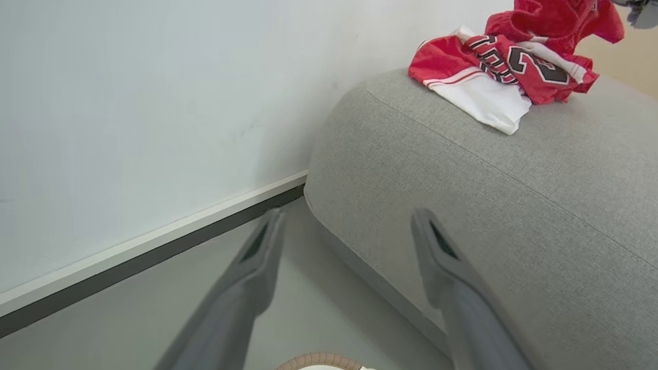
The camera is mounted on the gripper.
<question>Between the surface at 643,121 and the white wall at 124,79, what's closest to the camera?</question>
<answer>The white wall at 124,79.</answer>
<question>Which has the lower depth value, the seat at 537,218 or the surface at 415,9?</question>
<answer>The seat at 537,218.</answer>
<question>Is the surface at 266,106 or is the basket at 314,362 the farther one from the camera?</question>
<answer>The surface at 266,106.</answer>
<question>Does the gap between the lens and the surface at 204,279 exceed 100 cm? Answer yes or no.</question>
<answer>No.</answer>
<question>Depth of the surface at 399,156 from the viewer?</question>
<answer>38.0 cm.</answer>
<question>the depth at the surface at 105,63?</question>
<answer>31.4 cm.</answer>
